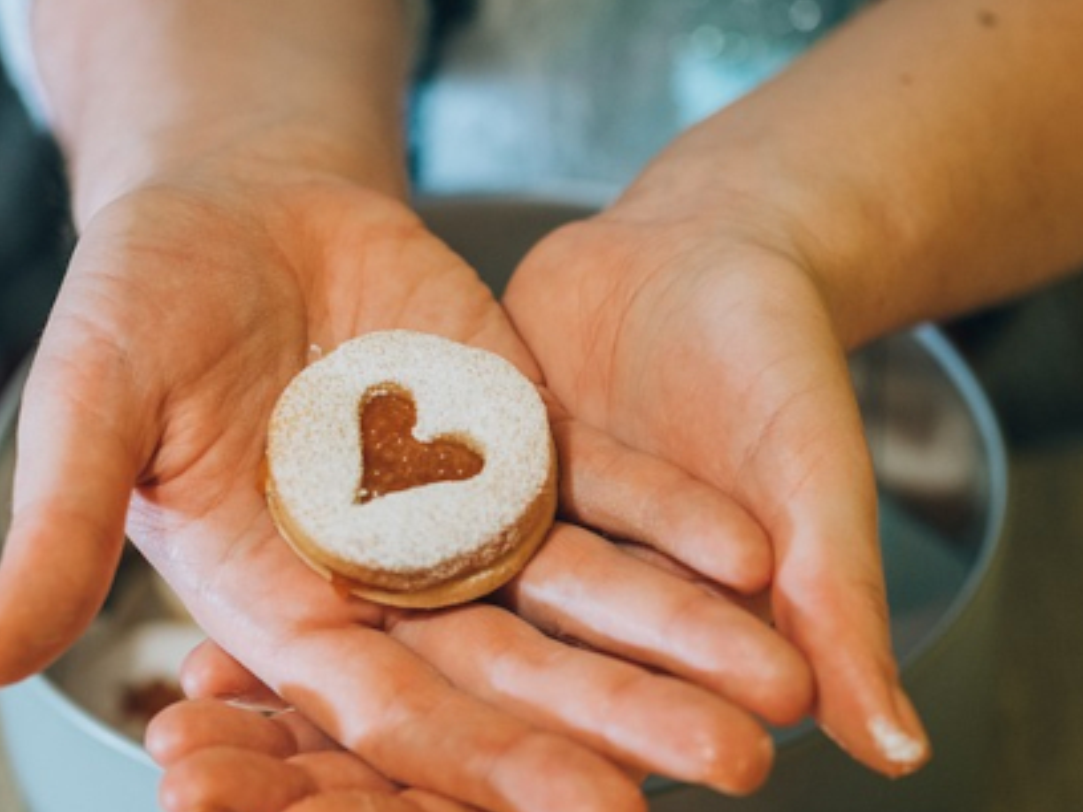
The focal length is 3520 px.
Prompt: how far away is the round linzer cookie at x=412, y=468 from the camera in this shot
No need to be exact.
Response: 67 cm.

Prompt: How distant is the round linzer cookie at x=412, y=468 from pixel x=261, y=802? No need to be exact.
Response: 10 cm.

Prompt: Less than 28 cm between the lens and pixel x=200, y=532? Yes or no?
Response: No.

